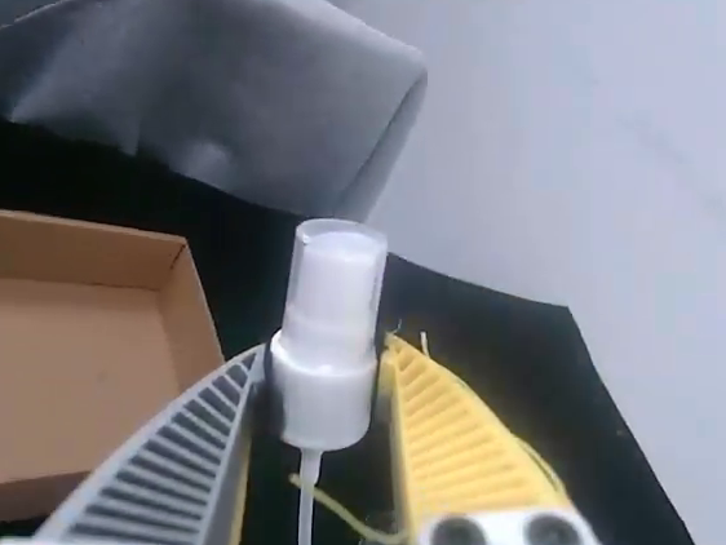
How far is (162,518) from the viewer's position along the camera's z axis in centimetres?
8.2

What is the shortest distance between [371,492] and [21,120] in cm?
37.9

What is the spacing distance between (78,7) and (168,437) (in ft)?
1.242

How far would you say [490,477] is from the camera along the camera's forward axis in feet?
0.298

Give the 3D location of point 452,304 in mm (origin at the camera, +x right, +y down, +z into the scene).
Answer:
(104, 37, 684)

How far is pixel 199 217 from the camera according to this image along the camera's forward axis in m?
0.515

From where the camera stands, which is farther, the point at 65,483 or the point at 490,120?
the point at 490,120

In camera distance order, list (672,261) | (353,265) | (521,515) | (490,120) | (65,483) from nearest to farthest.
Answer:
(521,515)
(353,265)
(65,483)
(672,261)
(490,120)

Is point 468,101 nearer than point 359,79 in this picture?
No

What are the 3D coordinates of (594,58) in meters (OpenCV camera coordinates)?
(0.358, -0.330, 0.915)

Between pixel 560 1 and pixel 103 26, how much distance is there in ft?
2.665

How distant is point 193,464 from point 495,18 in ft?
3.685

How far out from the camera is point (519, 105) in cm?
101.5

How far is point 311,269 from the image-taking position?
0.124 metres

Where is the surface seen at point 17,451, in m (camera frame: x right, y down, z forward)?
(-0.177, 0.092, 0.299)

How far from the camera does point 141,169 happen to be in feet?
1.602

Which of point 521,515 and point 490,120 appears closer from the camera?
point 521,515

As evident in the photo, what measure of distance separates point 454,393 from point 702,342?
795mm

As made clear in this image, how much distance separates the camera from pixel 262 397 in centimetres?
12.6

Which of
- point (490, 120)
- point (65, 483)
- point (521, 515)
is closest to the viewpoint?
point (521, 515)

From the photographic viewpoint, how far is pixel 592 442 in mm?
658

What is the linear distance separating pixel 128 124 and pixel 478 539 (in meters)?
0.447

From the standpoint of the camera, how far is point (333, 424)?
12.9 centimetres
